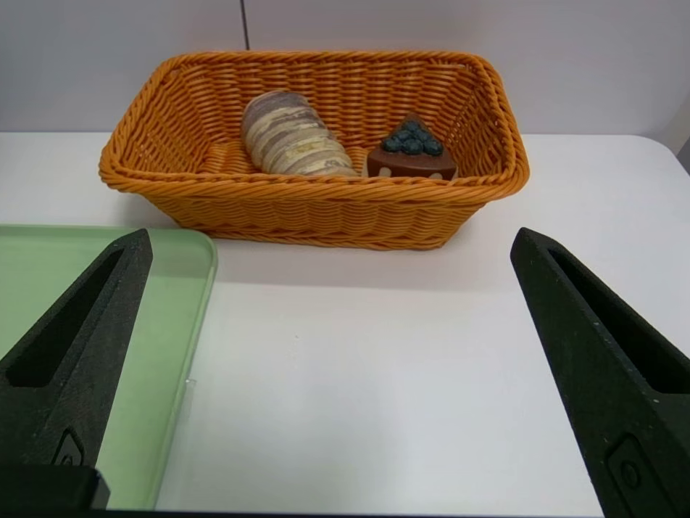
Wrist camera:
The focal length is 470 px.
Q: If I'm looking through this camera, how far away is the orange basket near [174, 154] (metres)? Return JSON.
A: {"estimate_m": 0.420}
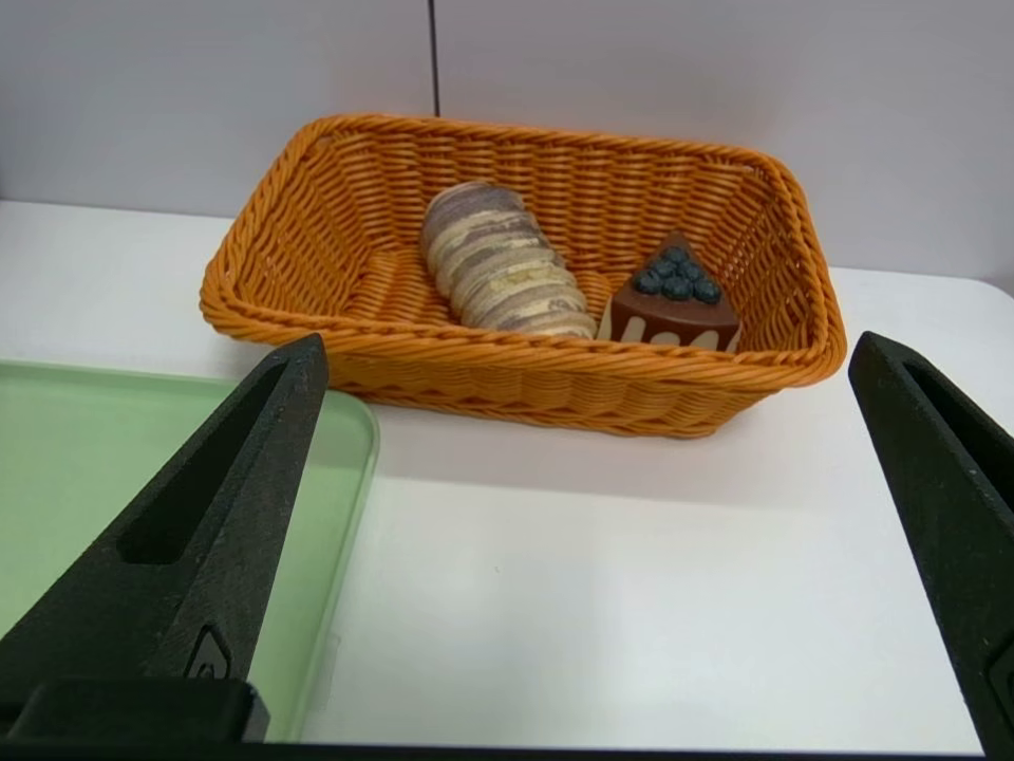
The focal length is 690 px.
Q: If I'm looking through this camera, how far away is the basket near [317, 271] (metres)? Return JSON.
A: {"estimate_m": 0.400}
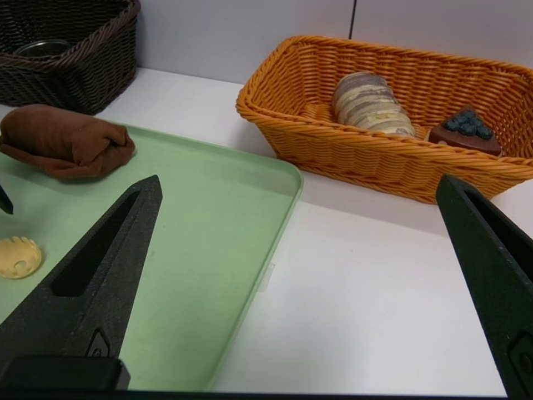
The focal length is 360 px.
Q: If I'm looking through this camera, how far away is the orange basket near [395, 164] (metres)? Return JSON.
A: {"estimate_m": 0.340}
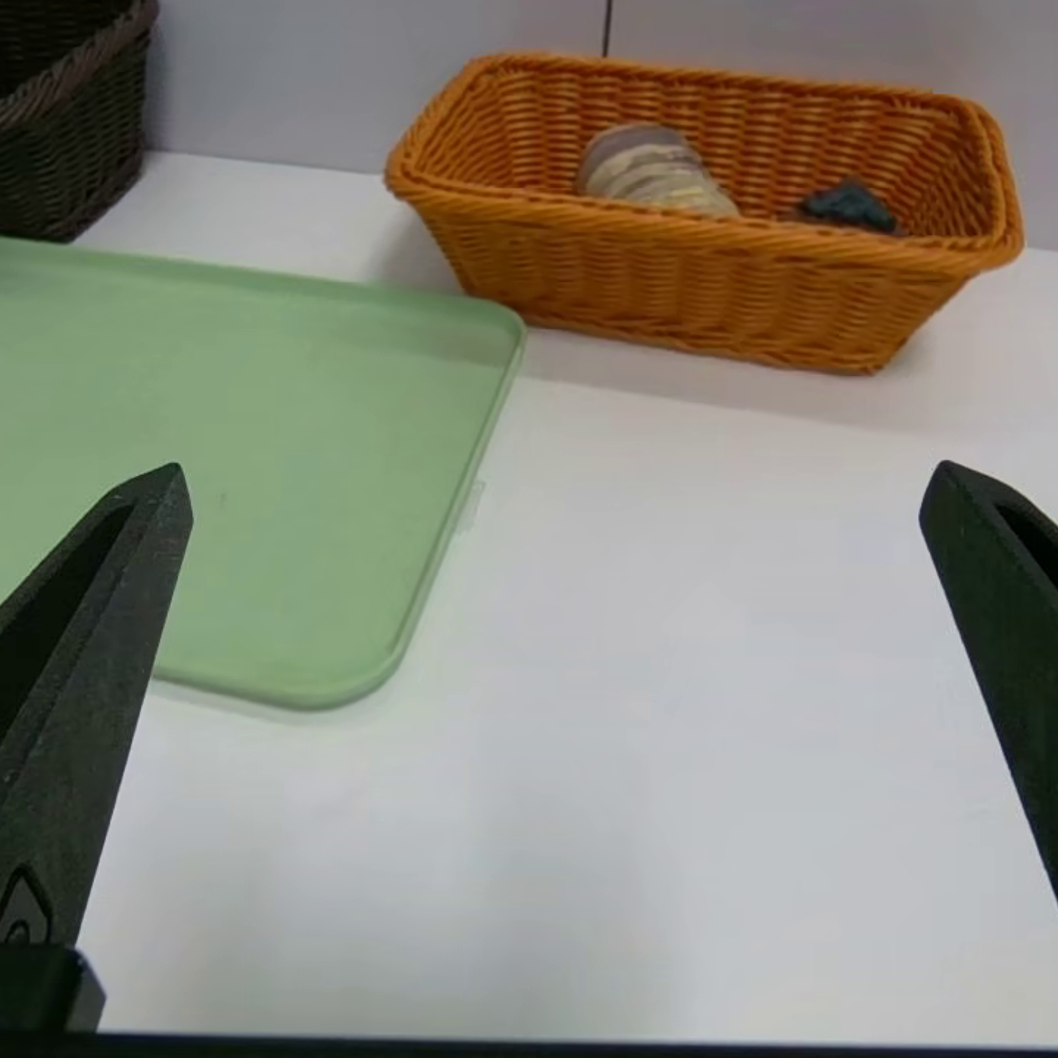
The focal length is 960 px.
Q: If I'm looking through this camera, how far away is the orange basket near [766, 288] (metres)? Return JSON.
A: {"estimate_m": 0.449}
